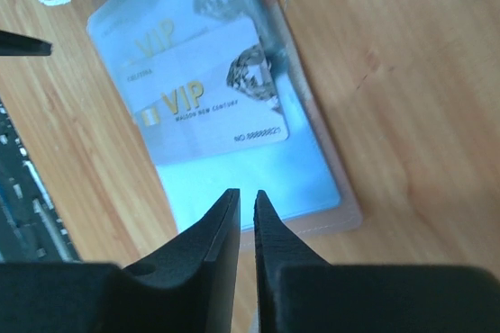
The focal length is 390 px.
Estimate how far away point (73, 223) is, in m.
0.290
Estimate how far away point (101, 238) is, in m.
0.275
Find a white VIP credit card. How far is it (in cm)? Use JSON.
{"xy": [198, 91], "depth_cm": 18.1}
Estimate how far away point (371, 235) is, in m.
0.168
